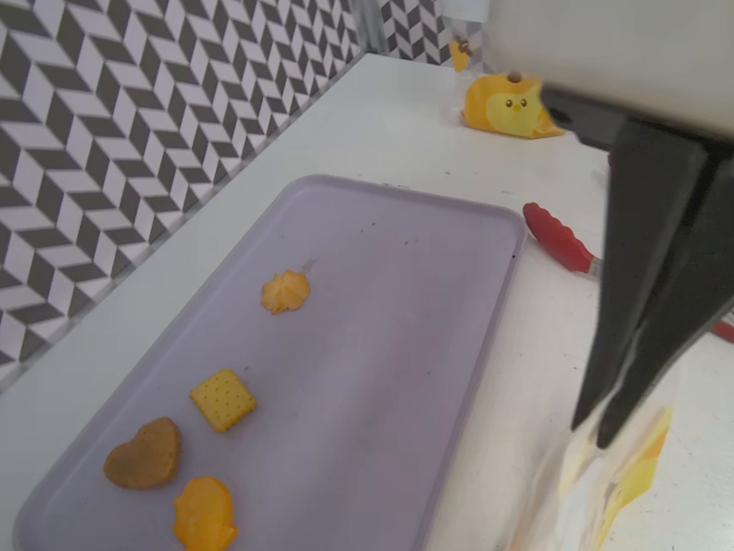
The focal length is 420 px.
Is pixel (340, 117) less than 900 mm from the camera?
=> Yes
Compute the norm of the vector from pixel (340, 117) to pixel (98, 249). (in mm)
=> The distance is about 317 mm.
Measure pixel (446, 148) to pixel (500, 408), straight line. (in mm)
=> About 330 mm, straight-line.
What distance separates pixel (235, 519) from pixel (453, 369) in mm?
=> Best guess: 184 mm.
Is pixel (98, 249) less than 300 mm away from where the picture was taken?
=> No
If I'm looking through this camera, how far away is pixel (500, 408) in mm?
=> I'd estimate 303 mm.
